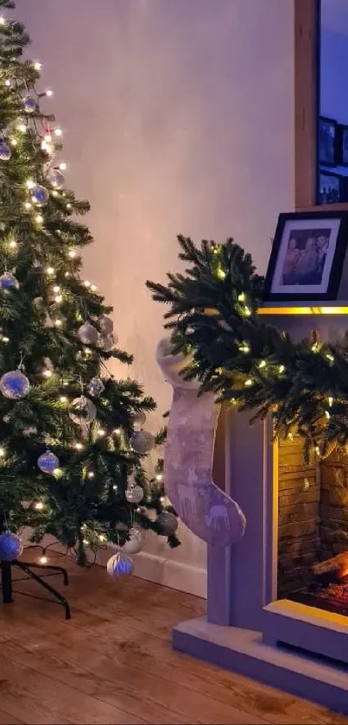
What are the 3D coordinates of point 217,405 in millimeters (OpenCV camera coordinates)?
(121, 121, 2471)

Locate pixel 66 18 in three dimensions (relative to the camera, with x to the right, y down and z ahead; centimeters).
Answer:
(-43, -138, 354)

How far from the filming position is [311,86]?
8.80ft

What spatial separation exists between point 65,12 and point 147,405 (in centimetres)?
169

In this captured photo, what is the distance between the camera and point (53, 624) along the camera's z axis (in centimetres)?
282

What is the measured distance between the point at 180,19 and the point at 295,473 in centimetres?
167

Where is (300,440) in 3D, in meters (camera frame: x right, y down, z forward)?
(0.37, 0.23, 2.57)

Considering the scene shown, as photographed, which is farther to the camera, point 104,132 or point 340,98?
point 104,132

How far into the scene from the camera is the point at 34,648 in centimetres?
260

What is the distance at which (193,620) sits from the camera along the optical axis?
2660mm

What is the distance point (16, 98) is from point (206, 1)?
0.75 metres

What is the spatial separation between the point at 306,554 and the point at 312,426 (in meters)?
0.57

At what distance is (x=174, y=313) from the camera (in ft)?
7.82

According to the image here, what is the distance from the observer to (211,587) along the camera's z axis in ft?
8.59

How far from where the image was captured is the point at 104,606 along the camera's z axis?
2.99 meters

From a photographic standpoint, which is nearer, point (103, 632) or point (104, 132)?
point (103, 632)

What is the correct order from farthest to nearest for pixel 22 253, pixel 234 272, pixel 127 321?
pixel 127 321 > pixel 22 253 > pixel 234 272

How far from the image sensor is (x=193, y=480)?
8.17ft

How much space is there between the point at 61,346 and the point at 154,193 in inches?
31.4

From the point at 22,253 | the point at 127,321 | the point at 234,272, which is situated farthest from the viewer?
the point at 127,321

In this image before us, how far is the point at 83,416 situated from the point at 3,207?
0.71 meters

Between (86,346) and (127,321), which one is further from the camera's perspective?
(127,321)

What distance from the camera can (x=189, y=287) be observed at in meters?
2.36
